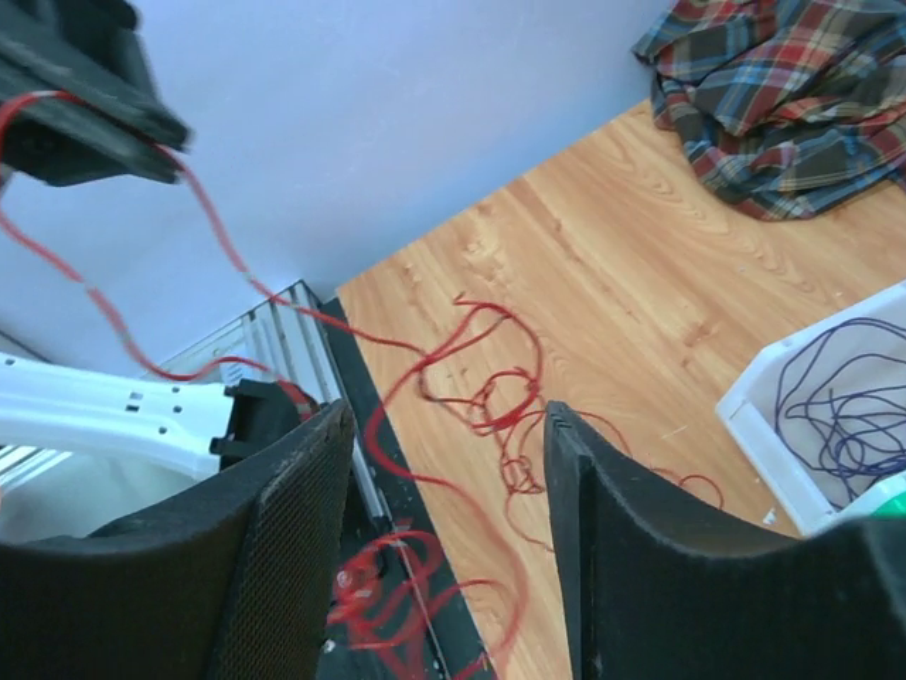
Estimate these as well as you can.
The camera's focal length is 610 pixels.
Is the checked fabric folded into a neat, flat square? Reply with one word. No
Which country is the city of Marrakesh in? Morocco
how far till the fingertips are even with the white tray near (x=765, y=425)
(in inches) Along the tool axis, the white tray near (x=765, y=425) sits beyond the tool tip by 5.8 inches.
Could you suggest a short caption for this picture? Robot grippers working with tangled red cord
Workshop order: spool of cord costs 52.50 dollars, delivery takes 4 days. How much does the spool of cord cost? 52.50 dollars
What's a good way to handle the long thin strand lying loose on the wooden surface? Lift it gently and untangle loops slowly
